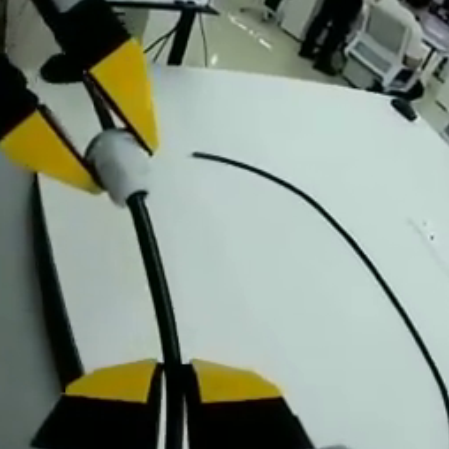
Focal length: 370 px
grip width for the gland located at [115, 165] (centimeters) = 2
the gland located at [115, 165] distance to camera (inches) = 5
